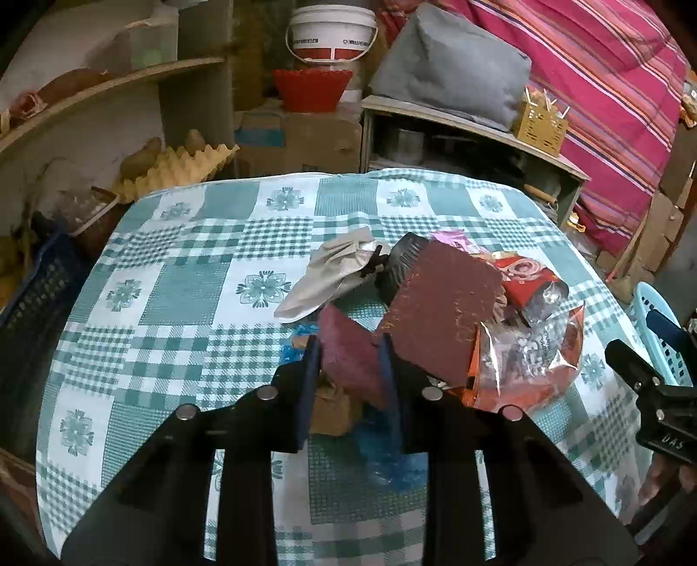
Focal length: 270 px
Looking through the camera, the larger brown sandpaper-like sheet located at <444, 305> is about 15.6 centimetres away.
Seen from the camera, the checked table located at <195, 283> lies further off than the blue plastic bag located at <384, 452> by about 11.1 centimetres.
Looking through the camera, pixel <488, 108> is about 60.8 centimetres away.
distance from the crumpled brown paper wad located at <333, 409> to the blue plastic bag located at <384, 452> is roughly 3.5 centimetres
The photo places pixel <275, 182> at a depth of 34.2 centimetres.
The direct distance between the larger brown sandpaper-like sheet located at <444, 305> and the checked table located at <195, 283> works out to 21.3 centimetres.
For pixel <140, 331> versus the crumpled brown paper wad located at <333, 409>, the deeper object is pixel <140, 331>.
